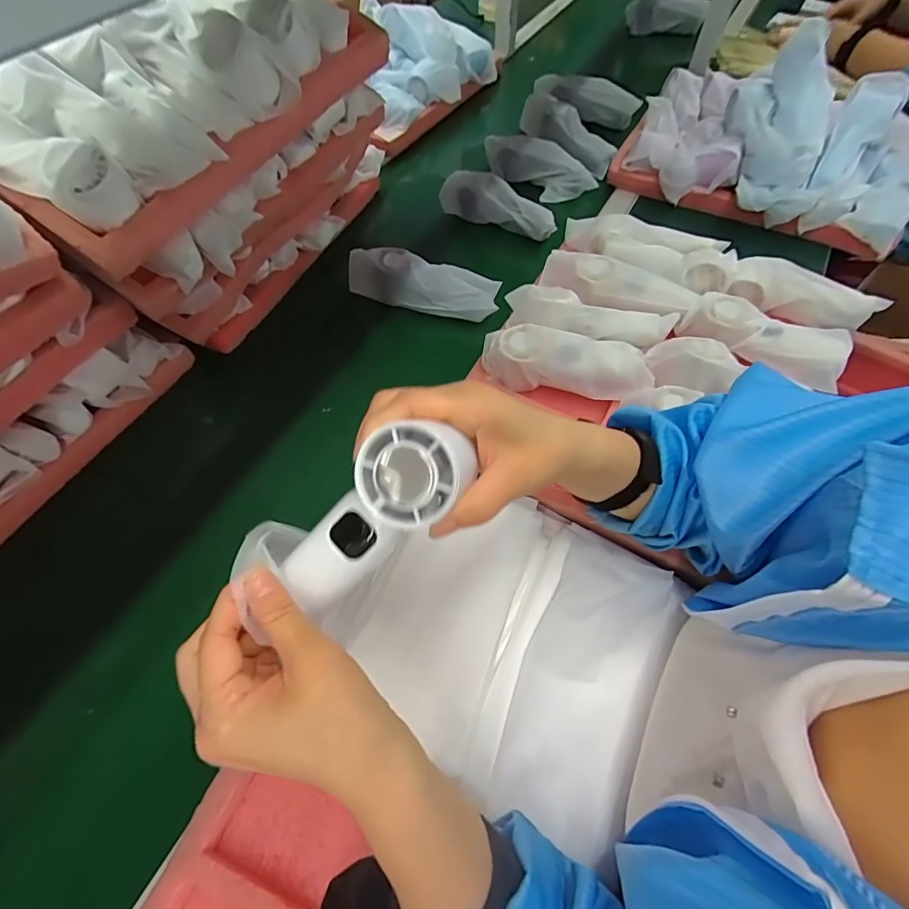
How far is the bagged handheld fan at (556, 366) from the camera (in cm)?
50.2
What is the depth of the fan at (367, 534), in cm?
24.1
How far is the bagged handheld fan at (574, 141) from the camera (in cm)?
80.2
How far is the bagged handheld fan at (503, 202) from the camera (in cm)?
70.2
